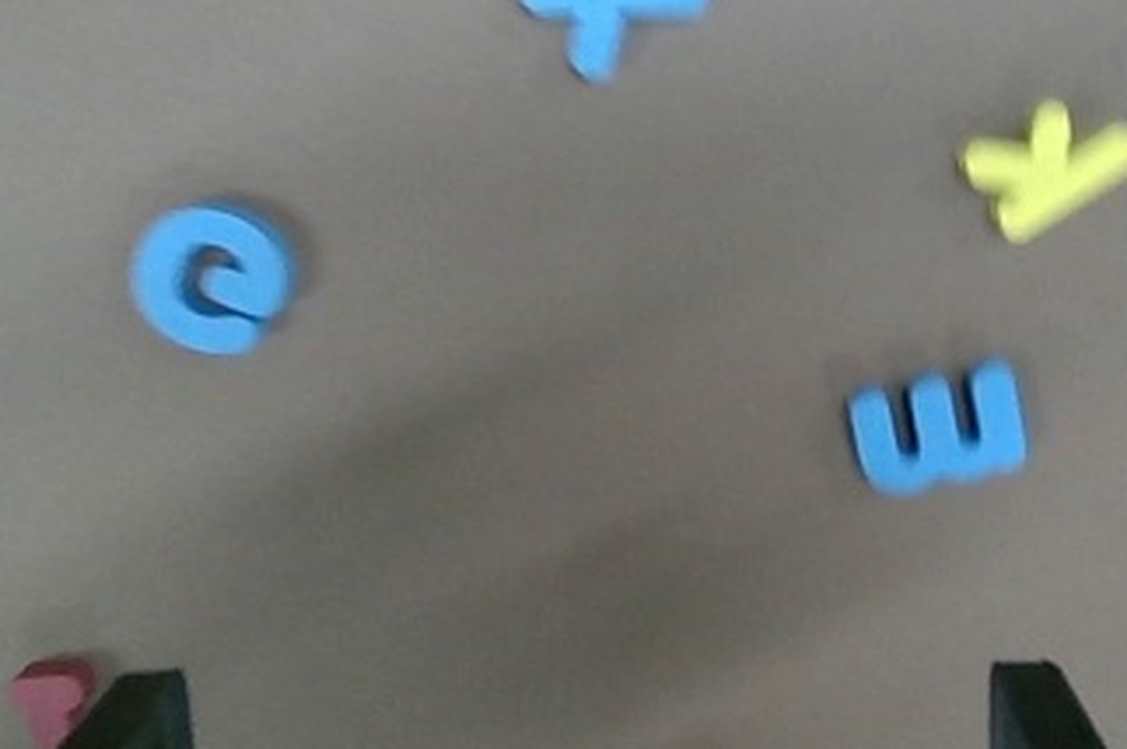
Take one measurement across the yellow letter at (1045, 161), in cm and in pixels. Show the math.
True size ≈ 3.0 cm
Edge pixels: (989, 198), (1107, 122)
Size in pixels = √((1107 − 989)² + (198 − 122)²) = 140 px
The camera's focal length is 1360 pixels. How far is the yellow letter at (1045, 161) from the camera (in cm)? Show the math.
Distance from the camera = focal length × true size ÷ size in pixels = 1360 × 3.0 ÷ 140 = 29.1 cm
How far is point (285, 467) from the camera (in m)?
0.300
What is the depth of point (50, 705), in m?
0.303
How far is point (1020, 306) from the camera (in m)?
0.298
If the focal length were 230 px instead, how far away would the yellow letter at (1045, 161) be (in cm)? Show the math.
Distance from the camera = focal length × true size ÷ size in pixels = 230 × 3.0 ÷ 140 = 4.9 cm
